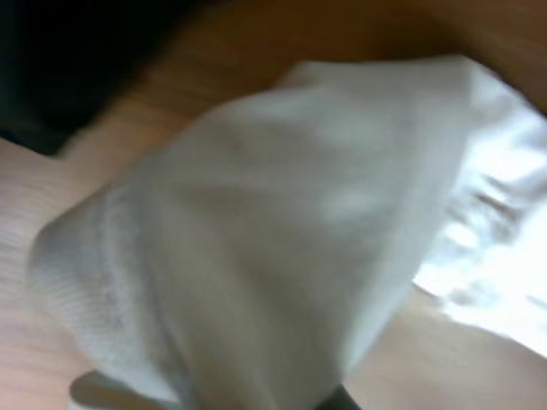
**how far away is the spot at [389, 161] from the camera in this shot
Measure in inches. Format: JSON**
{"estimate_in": 7.1}

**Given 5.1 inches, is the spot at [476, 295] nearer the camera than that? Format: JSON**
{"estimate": false}

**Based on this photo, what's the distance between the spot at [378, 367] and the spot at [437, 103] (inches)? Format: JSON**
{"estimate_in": 9.1}

